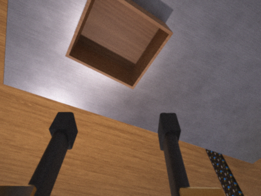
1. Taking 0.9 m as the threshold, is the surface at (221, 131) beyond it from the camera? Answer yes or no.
no
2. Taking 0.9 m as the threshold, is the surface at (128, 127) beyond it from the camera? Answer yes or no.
yes
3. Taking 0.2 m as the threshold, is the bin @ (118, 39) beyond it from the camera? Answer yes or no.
yes
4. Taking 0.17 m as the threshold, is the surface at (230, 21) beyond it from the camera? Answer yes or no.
yes
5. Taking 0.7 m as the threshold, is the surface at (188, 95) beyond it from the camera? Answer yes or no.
no
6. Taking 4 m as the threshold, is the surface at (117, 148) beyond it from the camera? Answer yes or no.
no
